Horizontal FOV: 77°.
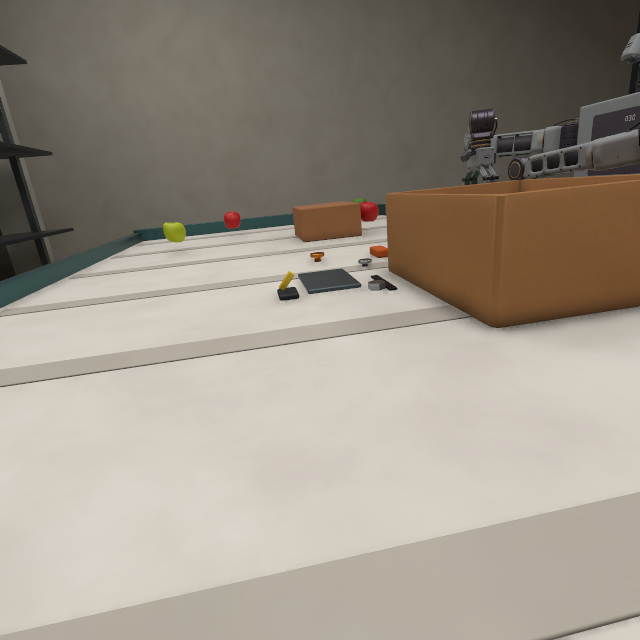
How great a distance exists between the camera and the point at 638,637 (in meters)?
0.23

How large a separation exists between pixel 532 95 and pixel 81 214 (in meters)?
6.05

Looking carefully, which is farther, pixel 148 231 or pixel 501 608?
pixel 148 231

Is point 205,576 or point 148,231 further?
point 148,231

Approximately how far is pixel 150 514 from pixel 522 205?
638mm

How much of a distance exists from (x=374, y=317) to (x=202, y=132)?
16.157 ft

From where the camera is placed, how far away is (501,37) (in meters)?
5.14

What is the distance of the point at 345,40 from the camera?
15.931ft

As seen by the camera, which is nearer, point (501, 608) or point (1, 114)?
point (501, 608)

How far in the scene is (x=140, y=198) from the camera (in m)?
4.99

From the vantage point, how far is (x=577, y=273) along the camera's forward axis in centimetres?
67.6

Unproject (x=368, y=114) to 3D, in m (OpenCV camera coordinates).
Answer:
(0.619, -2.623, 5.147)

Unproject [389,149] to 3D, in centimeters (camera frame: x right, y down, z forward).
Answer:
(91.7, -224.9, 531.9)

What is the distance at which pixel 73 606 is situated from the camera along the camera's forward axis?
27.8 centimetres

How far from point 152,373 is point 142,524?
332mm

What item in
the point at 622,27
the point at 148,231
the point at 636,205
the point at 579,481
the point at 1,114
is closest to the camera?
the point at 579,481

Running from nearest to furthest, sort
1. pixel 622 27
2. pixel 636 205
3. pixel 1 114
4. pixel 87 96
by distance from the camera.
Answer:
pixel 636 205, pixel 1 114, pixel 87 96, pixel 622 27

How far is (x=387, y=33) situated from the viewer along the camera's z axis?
4.91 metres

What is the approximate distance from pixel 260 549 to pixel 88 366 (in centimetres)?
52.4

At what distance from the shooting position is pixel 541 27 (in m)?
5.19

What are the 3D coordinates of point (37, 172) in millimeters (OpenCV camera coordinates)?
(-3306, -1726, 4720)

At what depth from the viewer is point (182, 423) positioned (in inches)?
19.31

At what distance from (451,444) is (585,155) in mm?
971
